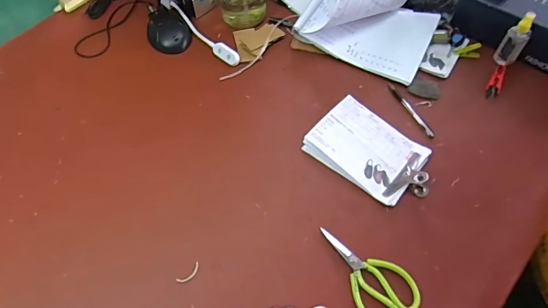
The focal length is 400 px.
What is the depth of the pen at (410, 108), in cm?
87.7
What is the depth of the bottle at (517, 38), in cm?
88.2
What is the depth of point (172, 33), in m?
1.03
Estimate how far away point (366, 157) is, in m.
0.79
